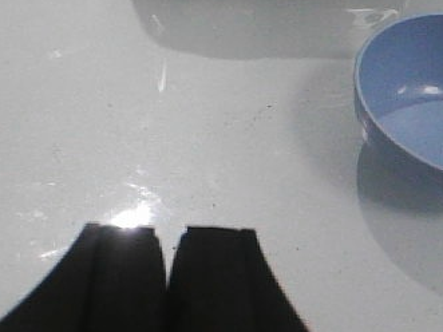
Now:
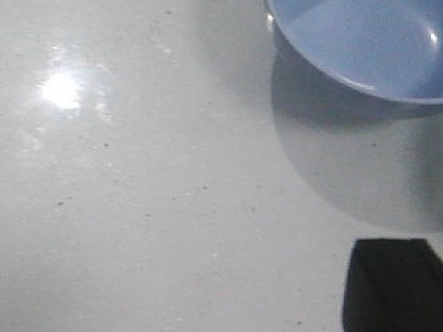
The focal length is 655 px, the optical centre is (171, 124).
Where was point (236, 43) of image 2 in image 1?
[326, 135]
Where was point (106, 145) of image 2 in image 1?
[212, 206]
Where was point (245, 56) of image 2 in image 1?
[334, 146]
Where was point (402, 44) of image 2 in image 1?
out of view
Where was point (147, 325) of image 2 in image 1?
out of view
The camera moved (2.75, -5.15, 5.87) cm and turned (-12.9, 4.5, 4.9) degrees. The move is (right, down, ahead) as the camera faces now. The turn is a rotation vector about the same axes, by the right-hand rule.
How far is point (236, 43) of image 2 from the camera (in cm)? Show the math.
Same point in image 1: (326, 135)
Lens distortion: small
Without the rotation = (326, 135) rotated by (12.9, -4.5, -4.9) degrees = (269, -25)
Shift in y = -25 - 43 = -68 px
Pixels from centre = -25 - 124 = -149 px
Depth = (focal length * move down - pixels from centre * move ahead) / shift = (655 * (-5.15) - (-149) * 5.87) / (-68) = (-3373.25 - (-874.63)) / (-68) = -2498.62 / (-68) = 36.7 cm
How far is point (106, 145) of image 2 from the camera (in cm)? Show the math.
Same point in image 1: (212, 206)
Lens distortion: small
Without the rotation = (212, 206) rotated by (12.9, -4.5, -4.9) degrees = (161, 56)
Shift in y = 56 - 145 = -89 px
Pixels from centre = 56 - 124 = -68 px
Depth = (focal length * move down - pixels from centre * move ahead) / shift = (655 * (-5.15) - (-68) * 5.87) / (-89) = (-3373.25 - (-399.16)) / (-89) = -2974.09 / (-89) = 33.4 cm
